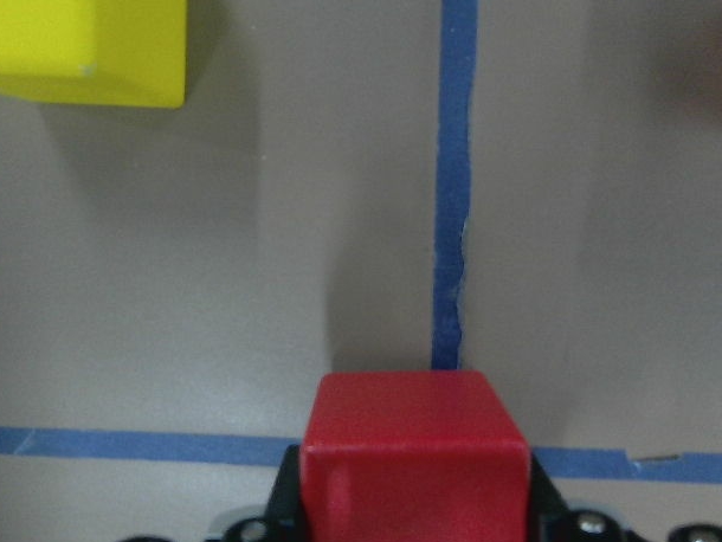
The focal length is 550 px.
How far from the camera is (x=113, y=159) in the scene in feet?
0.546

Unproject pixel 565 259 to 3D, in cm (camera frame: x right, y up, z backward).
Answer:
(5.9, 0.3, -15.8)

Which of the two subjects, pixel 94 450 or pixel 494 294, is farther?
pixel 94 450

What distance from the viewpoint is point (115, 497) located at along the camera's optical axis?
0.603ft

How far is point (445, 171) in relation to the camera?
0.158 m

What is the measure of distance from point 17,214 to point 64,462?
8.3cm

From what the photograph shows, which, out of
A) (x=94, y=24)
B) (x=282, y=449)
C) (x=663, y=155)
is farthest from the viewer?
(x=282, y=449)

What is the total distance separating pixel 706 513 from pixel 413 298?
110 mm

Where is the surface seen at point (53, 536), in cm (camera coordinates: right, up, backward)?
(-10.6, -9.2, -18.8)

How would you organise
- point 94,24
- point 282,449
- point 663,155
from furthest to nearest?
point 282,449 > point 663,155 > point 94,24

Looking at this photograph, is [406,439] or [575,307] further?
[575,307]

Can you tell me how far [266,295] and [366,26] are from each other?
8.3 centimetres

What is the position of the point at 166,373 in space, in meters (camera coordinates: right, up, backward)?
(-0.062, -0.033, -0.175)

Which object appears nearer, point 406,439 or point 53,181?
point 406,439

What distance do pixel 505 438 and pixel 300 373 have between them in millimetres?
71

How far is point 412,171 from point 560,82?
4.7 cm

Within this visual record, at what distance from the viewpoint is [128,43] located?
125 millimetres

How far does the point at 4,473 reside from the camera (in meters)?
0.187

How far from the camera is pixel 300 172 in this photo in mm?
162

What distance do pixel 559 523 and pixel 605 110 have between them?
4.21 inches

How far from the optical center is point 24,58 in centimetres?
11.6

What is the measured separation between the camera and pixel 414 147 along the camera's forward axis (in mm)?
158

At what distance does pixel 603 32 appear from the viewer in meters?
0.148
